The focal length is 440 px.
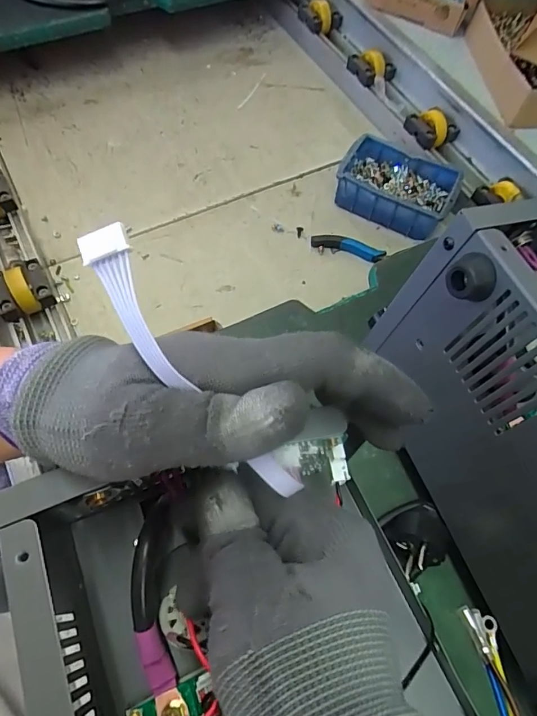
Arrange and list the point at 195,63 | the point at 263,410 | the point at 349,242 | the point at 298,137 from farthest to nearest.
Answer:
1. the point at 195,63
2. the point at 298,137
3. the point at 349,242
4. the point at 263,410

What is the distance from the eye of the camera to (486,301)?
0.241m

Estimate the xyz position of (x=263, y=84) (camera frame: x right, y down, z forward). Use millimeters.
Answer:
(-8, -432, 698)

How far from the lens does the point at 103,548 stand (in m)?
0.263

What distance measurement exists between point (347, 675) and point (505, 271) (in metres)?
0.197

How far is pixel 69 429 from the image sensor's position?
0.527ft

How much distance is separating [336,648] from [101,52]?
825 mm

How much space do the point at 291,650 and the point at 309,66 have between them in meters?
0.816

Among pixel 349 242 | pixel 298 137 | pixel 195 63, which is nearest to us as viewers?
pixel 349 242

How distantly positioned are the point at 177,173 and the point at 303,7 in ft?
1.272

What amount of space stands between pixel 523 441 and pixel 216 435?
0.721ft

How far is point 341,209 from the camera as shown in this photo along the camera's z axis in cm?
59.0

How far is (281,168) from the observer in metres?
0.611

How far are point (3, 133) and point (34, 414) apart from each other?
24.73 inches

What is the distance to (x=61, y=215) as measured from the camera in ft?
1.818

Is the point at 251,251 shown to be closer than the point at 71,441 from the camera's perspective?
No

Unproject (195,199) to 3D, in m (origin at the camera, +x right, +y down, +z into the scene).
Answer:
(-0.096, -0.209, 0.583)

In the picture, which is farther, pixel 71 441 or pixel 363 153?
pixel 363 153

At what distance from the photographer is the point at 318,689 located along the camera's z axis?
13.1 cm

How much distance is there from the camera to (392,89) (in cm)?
65.5

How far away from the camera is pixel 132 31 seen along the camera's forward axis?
27.21 inches

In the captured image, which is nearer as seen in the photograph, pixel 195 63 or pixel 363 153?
pixel 363 153

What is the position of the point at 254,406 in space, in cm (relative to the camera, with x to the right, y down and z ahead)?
(-0.5, 1.7, 15.4)
